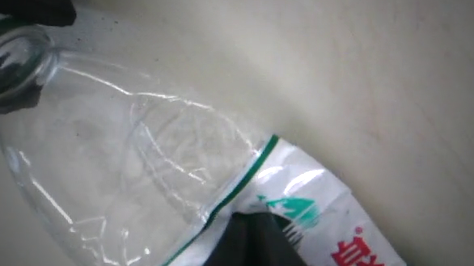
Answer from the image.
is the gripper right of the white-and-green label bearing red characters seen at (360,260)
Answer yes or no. No
